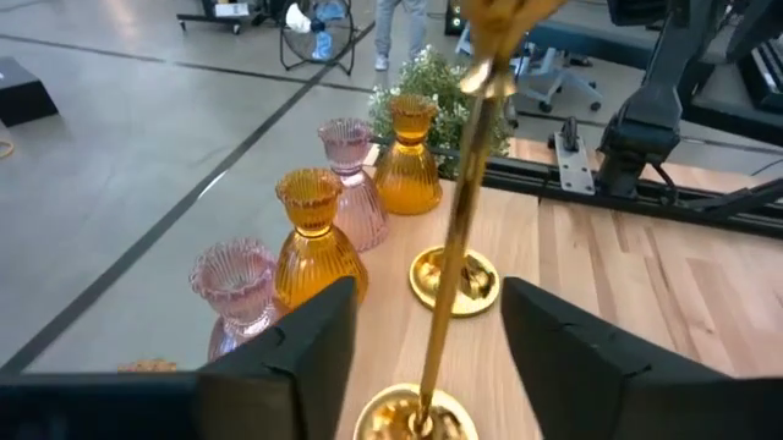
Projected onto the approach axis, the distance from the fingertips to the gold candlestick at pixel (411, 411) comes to seven centimetres.
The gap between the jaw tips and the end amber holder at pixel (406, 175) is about twenty-four centimetres.
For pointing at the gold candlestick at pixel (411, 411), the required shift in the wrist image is down.
